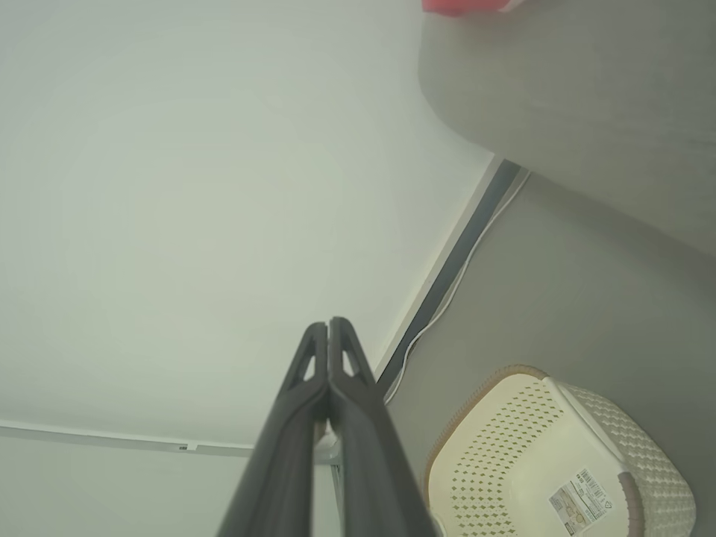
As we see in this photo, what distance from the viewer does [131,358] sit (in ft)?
2.108

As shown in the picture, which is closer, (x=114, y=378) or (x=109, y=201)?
(x=109, y=201)

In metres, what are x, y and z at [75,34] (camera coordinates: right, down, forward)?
(-0.336, -0.280, 0.401)

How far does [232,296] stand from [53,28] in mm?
433

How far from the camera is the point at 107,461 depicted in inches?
27.26

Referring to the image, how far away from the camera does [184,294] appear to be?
603 millimetres

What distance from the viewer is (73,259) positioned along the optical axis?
1.725 ft

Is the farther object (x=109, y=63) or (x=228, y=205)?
(x=228, y=205)

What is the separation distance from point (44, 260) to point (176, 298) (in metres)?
0.200

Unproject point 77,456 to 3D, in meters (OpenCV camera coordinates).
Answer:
(-0.553, 0.373, 0.671)

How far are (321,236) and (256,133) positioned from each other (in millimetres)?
192

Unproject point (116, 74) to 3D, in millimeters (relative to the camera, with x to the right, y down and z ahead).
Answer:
(-302, -244, 432)

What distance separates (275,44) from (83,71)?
241 millimetres

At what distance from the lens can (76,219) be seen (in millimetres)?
500

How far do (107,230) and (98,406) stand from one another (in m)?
0.390

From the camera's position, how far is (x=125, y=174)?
0.489 m

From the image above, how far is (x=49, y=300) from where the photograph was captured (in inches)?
21.43

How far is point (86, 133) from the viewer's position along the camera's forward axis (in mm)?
453

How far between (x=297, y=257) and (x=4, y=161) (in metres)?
0.429

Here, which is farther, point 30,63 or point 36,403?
point 36,403

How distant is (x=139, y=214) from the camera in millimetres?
519
